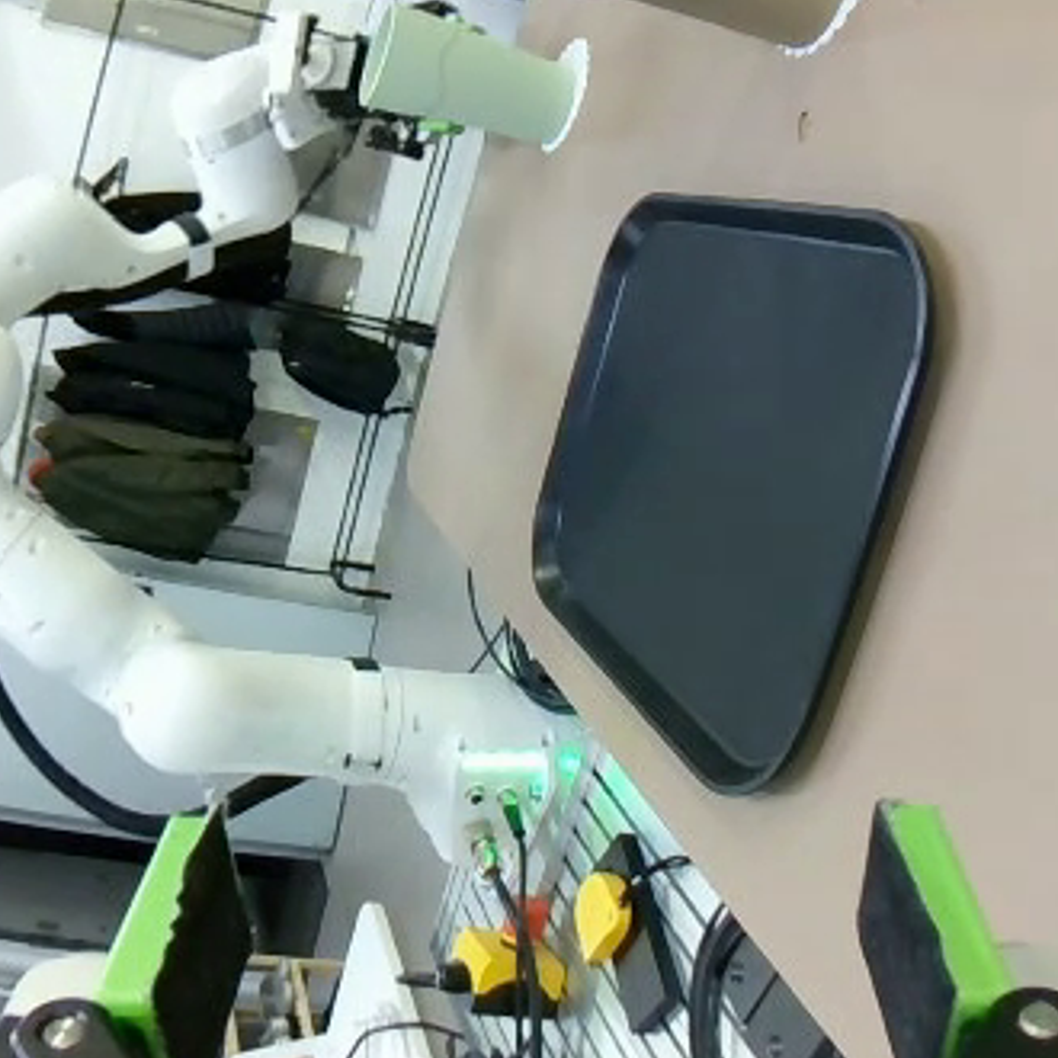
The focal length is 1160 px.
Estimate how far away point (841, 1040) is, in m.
0.410
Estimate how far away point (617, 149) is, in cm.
78.5
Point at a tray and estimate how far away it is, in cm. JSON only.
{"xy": [726, 469], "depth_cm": 57.4}
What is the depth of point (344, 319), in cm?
425.0
